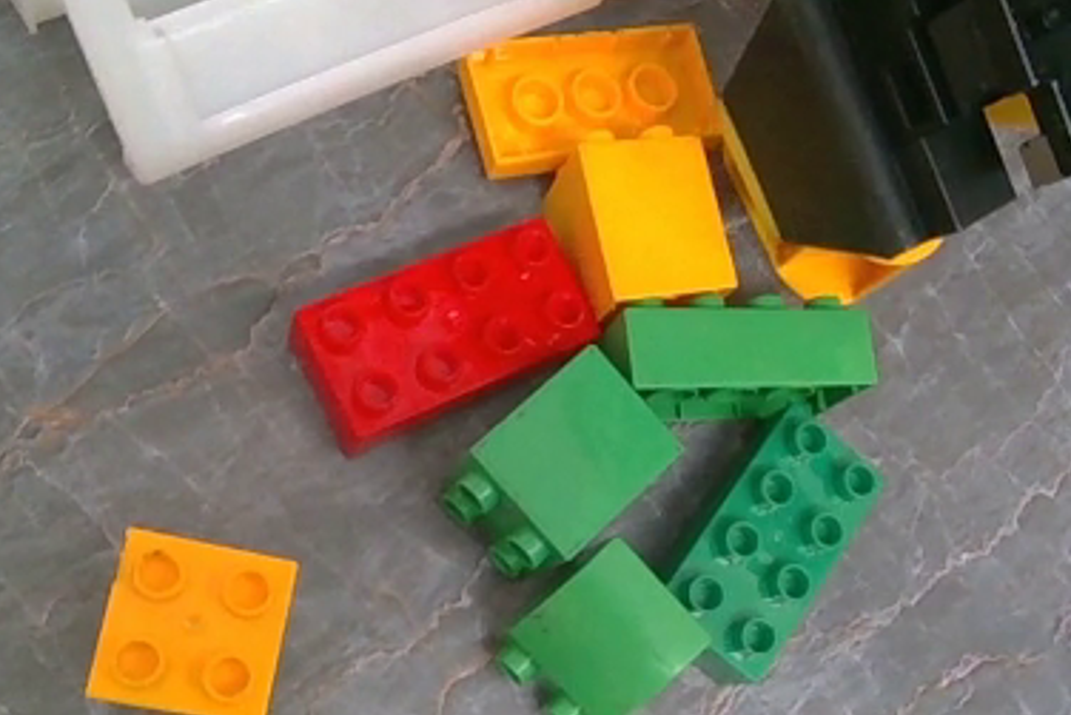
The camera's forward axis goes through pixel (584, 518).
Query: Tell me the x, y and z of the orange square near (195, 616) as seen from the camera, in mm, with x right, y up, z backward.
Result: -71, -18, -205
